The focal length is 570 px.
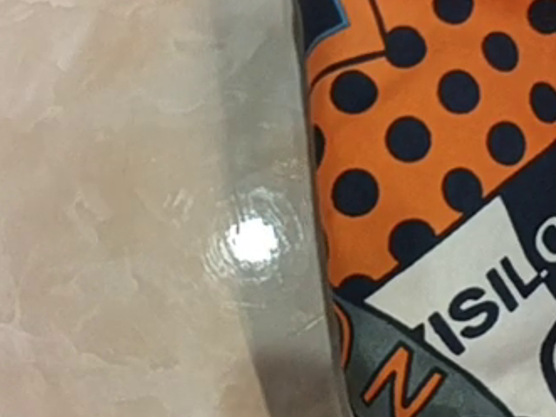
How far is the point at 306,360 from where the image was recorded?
0.175 m

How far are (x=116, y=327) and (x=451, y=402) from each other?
0.104 meters

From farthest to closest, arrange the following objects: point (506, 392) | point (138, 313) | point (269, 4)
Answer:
point (269, 4), point (138, 313), point (506, 392)

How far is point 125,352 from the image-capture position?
174 millimetres

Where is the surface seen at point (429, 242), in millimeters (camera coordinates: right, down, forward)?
(39, 9, 145)

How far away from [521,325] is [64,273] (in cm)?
13.9

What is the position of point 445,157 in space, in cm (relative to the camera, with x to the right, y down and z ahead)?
(4.5, -1.4, 14.9)

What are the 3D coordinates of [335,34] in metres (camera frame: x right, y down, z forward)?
(0.016, -0.049, 0.157)

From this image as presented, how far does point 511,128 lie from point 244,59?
0.306 feet

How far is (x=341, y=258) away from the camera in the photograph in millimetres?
147

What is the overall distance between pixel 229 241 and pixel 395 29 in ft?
0.271

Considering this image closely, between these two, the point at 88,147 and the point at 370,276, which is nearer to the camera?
the point at 370,276

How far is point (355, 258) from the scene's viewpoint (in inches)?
5.76

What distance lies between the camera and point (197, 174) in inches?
7.31

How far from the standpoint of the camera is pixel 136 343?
6.88 inches

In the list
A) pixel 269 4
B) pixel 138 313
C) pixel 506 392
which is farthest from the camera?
pixel 269 4

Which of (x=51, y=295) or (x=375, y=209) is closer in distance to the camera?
(x=375, y=209)

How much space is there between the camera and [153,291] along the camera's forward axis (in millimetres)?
178

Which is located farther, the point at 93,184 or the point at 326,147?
the point at 93,184

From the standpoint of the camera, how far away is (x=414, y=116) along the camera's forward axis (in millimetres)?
150

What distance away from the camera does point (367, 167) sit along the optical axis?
15.0 centimetres

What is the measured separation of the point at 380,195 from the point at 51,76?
12.5 cm

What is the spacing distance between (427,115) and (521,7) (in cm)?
4.8
